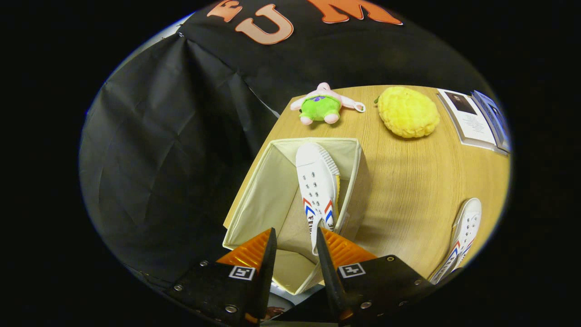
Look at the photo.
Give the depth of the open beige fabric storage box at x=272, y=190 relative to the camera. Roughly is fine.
34cm
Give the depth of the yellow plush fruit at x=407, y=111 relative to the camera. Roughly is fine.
25cm
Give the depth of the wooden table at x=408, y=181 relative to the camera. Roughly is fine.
28cm
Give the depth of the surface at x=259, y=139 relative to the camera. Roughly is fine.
110cm
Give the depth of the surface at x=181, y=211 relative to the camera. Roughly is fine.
65cm
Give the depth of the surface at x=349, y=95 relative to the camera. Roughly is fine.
54cm
